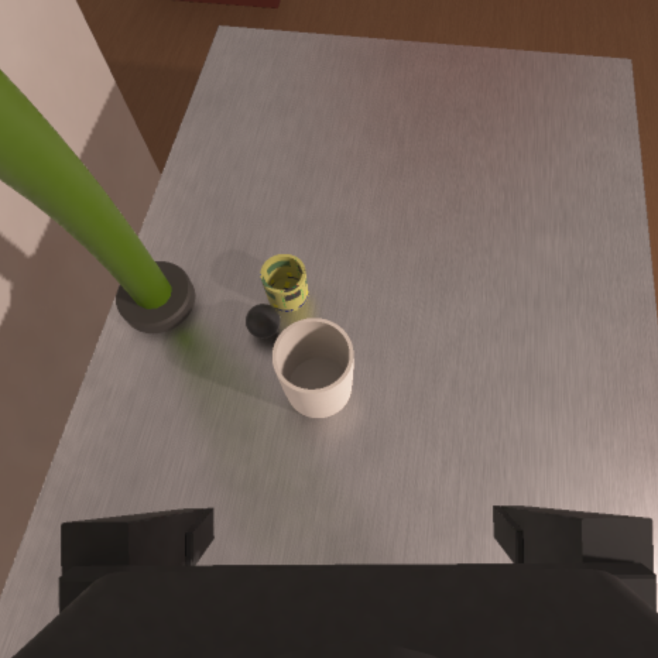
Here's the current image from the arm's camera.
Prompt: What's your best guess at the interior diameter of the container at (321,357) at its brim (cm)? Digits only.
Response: 7.0

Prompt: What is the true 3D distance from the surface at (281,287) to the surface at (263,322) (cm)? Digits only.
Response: 7.4

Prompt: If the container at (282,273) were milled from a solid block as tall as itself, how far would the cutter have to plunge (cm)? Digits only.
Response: 4.6

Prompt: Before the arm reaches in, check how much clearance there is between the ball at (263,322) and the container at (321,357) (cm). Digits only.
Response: 3.9

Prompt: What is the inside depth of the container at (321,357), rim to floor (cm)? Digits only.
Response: 9.0

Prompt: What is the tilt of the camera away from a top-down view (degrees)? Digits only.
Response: 25

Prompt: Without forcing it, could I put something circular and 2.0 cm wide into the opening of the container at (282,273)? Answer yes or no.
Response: Yes.

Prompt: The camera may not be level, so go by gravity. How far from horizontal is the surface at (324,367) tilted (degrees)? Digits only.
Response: 1

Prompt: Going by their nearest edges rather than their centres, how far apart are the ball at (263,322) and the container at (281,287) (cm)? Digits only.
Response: 0.7

